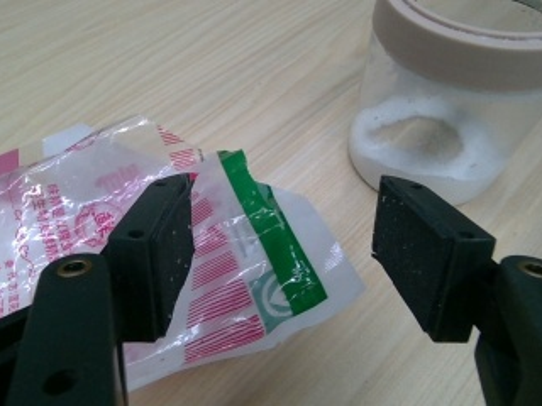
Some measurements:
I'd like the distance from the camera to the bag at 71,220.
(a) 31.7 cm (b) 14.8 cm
(b) 14.8 cm

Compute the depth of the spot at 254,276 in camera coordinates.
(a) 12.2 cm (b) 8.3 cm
(a) 12.2 cm

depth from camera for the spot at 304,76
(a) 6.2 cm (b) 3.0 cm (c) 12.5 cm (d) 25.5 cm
(d) 25.5 cm

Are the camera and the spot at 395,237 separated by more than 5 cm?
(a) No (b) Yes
(b) Yes

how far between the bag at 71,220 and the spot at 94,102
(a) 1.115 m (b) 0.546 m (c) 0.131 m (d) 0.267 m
(c) 0.131 m

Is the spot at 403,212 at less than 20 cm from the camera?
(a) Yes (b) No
(a) Yes

